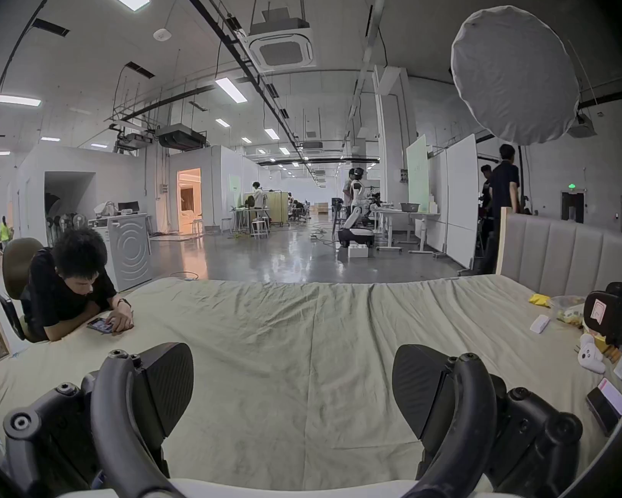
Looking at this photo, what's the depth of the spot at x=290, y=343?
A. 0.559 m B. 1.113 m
A.
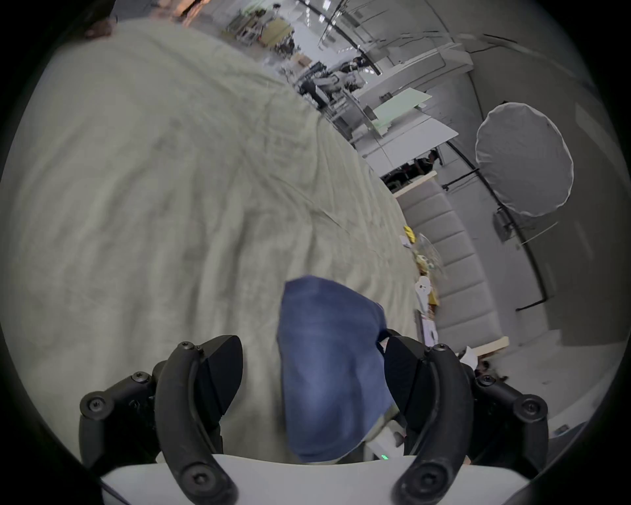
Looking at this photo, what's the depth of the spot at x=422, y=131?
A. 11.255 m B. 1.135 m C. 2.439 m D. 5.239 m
C.
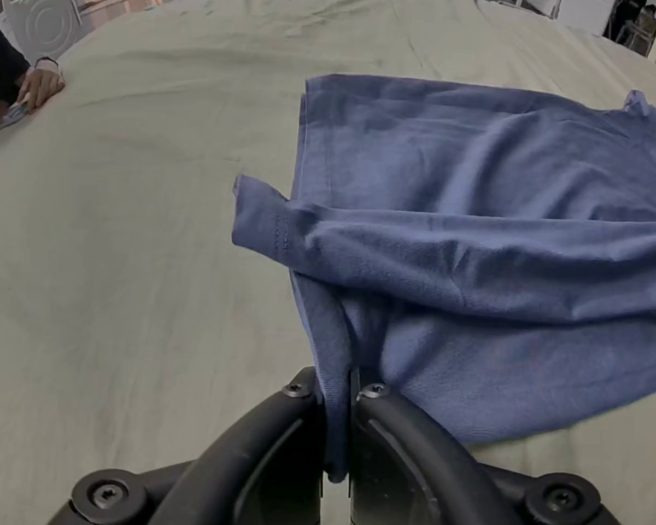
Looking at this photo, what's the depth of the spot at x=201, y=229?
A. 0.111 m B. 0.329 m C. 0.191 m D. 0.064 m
C.
